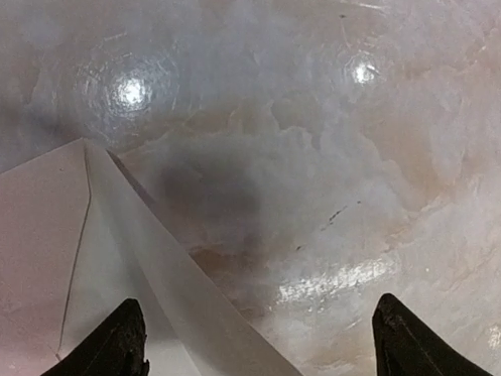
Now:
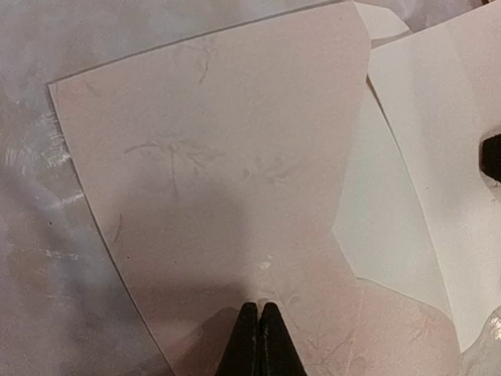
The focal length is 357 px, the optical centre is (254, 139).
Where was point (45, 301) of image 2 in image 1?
[219, 27]
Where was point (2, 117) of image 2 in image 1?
out of view
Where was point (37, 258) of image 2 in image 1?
out of view
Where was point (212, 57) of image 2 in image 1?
out of view
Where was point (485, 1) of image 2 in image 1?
out of view
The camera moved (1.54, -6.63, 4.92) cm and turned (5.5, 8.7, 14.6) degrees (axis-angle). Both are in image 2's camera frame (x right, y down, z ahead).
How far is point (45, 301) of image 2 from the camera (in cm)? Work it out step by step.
Match in image 1: (219, 27)
Lens distortion: too large to triangulate
Depth by eye ~ 7.8 cm
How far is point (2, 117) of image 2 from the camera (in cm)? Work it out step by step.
Match in image 1: out of view, so can't triangulate
Depth by eye ~ 8.3 cm
